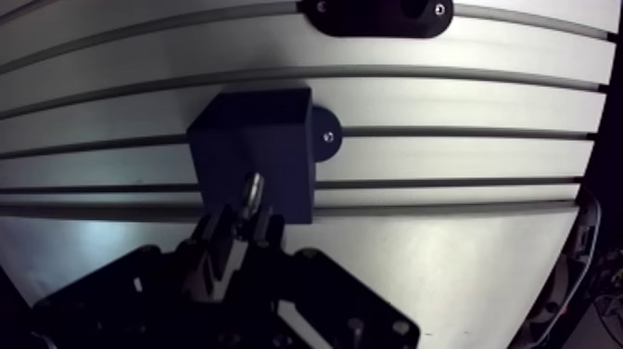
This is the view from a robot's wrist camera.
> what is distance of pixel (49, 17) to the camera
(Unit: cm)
22.7
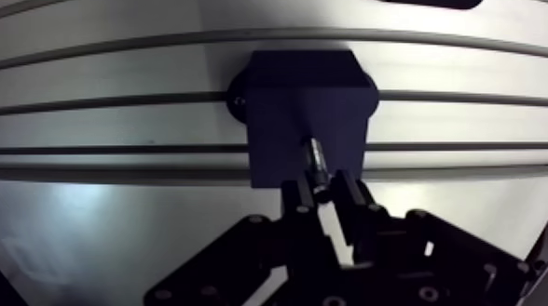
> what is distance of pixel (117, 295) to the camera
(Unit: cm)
44.3
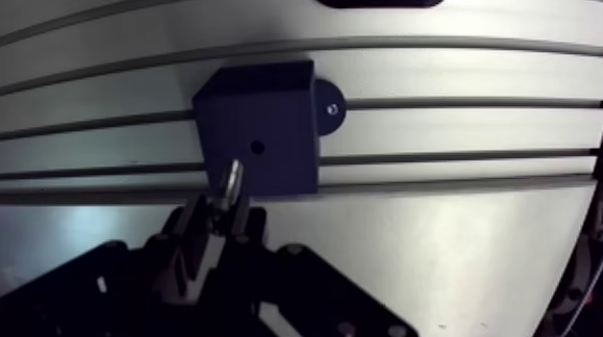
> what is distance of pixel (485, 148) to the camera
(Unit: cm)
32.1
